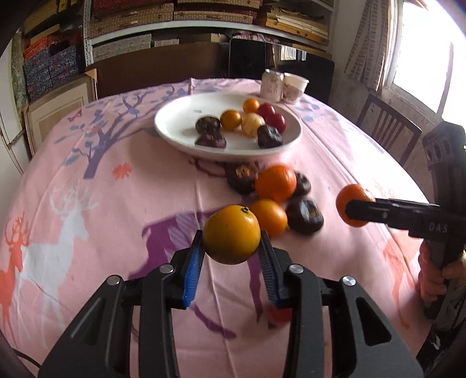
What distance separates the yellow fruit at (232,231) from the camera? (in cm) around 9.8 centimetres
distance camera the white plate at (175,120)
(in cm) around 30.6 centimetres
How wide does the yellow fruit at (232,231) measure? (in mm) around 35 millimetres
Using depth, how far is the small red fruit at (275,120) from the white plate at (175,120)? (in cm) around 18.2 centimetres
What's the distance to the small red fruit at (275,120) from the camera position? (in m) around 0.284 metres
